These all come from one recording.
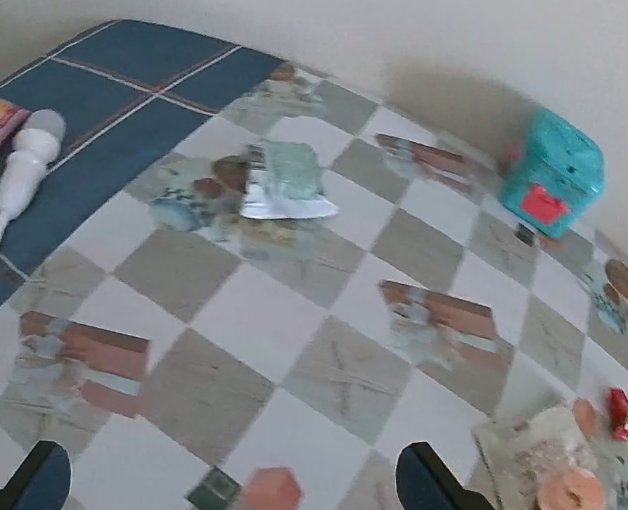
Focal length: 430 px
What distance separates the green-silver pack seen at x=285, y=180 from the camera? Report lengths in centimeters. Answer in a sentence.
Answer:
I'd say 30.5 cm.
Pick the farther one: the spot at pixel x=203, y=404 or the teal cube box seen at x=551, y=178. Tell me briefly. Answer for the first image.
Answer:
The teal cube box seen at x=551, y=178, by depth.
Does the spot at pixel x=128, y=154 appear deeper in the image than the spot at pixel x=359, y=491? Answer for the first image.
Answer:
Yes
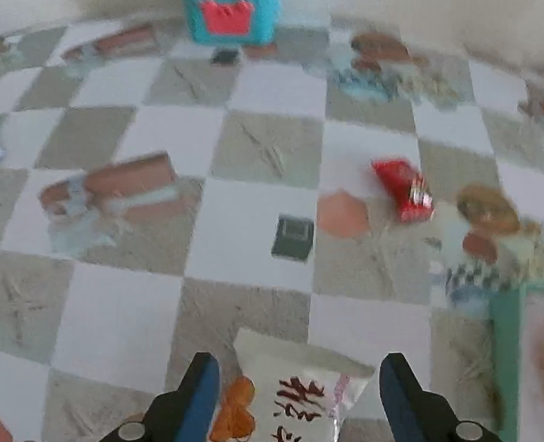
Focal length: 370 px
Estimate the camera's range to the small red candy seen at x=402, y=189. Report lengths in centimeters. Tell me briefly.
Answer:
About 19.8 cm from the camera.
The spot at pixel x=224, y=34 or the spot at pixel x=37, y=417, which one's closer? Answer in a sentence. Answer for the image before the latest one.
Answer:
The spot at pixel x=37, y=417 is closest.
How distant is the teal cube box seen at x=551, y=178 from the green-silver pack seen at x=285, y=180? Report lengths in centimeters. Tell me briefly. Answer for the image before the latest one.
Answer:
~22.9 cm
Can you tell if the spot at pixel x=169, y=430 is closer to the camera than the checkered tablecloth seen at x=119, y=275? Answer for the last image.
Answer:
Yes
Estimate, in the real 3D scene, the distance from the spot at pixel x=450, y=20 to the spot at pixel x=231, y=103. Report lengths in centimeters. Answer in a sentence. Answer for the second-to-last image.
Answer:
The distance is about 23.2 cm.
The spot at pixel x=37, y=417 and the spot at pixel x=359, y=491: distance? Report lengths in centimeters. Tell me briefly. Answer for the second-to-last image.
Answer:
Close to 19.0 cm.
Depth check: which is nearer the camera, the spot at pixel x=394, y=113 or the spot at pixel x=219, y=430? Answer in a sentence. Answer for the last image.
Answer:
That would be the spot at pixel x=219, y=430.
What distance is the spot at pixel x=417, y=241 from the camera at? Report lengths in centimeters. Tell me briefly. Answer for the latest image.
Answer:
About 19.9 cm.
